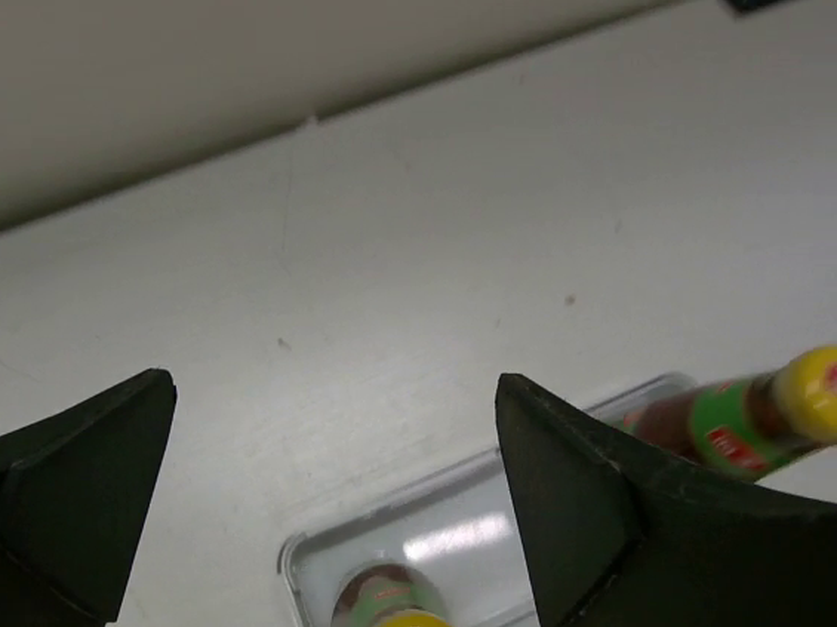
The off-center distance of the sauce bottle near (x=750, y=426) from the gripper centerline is 157 mm to the right.
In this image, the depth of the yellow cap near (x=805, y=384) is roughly 192 mm.
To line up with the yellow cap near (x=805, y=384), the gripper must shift right.
